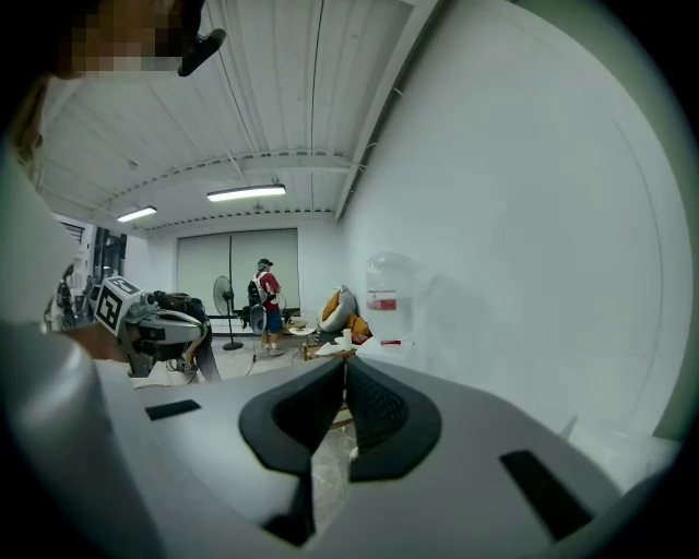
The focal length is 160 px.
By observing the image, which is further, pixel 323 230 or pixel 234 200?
pixel 323 230

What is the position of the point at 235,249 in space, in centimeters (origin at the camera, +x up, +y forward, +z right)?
(65.1, 358.5, -285.8)

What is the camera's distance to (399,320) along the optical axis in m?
0.81

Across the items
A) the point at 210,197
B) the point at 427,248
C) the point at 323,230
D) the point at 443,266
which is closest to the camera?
the point at 443,266

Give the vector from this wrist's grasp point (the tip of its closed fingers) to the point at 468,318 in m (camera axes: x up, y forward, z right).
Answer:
(-0.145, 0.546, 0.552)

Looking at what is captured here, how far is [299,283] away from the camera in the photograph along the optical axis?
366.5 centimetres

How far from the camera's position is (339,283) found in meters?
3.79

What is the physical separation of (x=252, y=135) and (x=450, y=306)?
2.52 meters

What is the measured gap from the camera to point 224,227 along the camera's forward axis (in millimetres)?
3378

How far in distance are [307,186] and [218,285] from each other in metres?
2.48

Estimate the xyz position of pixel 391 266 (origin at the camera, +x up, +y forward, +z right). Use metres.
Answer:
(0.044, 0.812, 0.209)

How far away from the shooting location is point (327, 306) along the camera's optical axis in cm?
273.8

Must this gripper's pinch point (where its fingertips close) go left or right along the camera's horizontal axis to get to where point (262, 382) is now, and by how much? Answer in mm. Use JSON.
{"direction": "left", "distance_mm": 36}

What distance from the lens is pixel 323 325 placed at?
260.5 centimetres

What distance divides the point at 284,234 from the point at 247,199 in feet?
4.08

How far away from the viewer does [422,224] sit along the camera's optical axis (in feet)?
3.22

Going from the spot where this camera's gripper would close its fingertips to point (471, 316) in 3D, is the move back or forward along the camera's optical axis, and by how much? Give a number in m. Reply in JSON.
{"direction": "forward", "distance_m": 0.527}

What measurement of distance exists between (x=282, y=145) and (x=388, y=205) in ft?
5.17

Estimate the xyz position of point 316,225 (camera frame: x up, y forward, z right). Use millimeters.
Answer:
(1215, 3836, -820)

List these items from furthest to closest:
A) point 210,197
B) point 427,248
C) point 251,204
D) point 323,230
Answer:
point 323,230
point 251,204
point 210,197
point 427,248

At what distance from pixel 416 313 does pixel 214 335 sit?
4404 millimetres

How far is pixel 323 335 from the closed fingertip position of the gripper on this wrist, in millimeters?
2557

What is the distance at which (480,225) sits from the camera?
1.874 ft

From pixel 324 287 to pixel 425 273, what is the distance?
2969mm

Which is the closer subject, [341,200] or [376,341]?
[376,341]

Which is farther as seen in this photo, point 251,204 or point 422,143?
point 251,204

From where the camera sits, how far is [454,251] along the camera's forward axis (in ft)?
2.40
